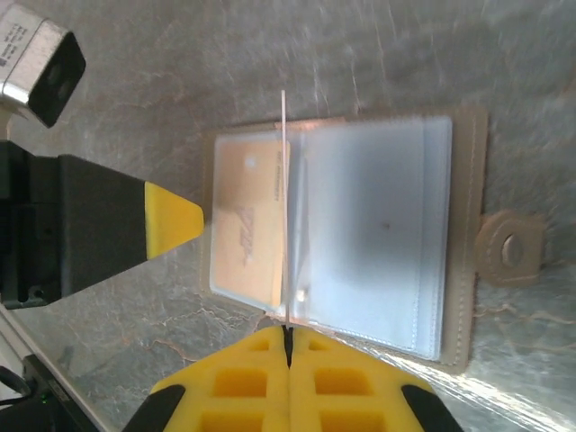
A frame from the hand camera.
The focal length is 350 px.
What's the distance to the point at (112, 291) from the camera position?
311 mm.
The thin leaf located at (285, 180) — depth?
177 mm.
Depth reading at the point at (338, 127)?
168 mm.
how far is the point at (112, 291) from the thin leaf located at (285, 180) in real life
224 mm.
